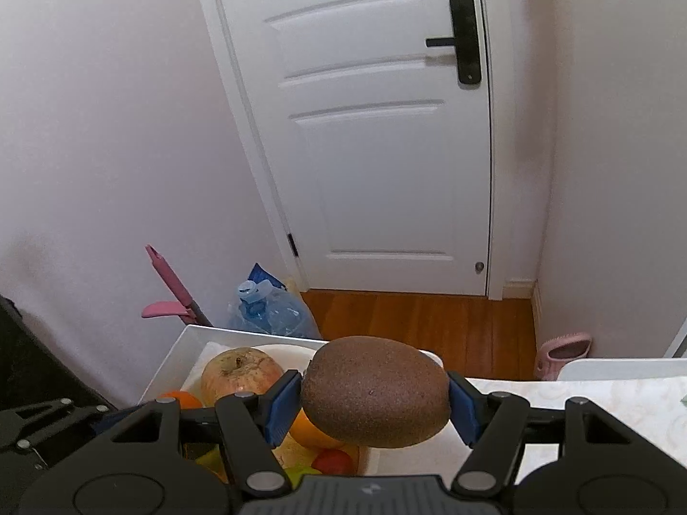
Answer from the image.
**Quick check: width of the brown kiwi at pixel (377, 392)?**
Roughly 5.2cm.

